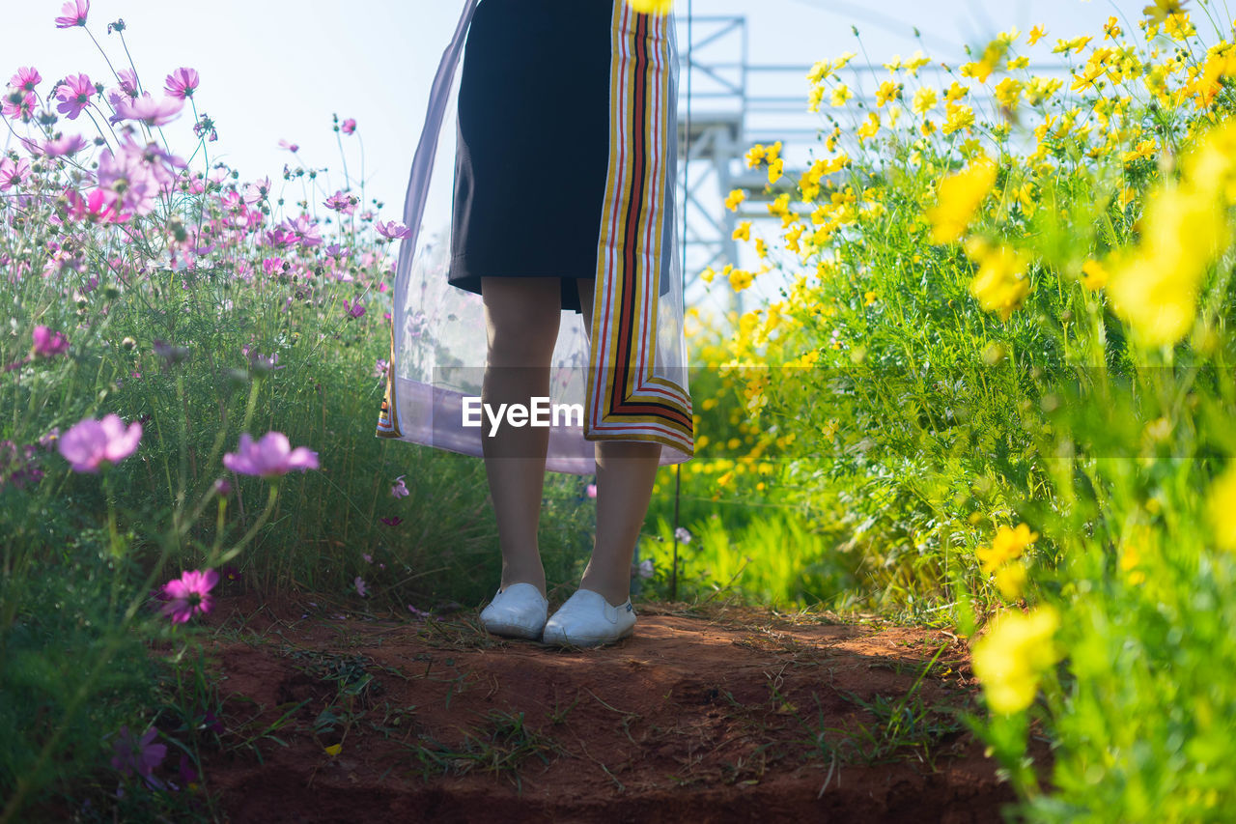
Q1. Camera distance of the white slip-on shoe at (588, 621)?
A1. Around 1876 millimeters.

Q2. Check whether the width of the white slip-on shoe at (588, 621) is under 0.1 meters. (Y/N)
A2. Y

